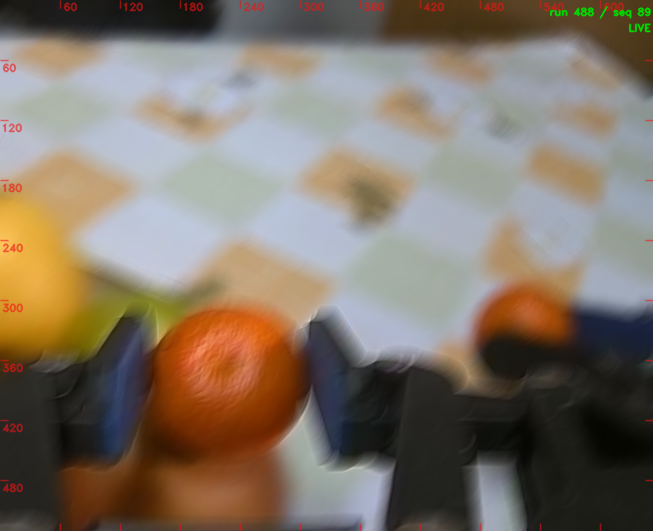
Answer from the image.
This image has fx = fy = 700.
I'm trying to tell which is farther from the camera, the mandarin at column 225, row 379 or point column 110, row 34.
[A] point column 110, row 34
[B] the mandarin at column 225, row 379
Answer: A
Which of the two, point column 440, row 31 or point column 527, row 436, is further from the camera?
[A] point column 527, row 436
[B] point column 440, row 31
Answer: B
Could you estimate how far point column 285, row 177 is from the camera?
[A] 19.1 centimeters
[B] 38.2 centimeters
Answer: B
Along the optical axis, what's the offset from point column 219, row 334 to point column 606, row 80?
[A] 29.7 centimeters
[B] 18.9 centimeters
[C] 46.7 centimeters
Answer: C
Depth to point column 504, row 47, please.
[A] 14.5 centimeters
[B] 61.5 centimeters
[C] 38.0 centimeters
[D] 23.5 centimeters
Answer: B
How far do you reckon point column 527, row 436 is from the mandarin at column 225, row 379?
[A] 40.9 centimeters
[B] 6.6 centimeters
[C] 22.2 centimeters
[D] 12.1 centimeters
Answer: B
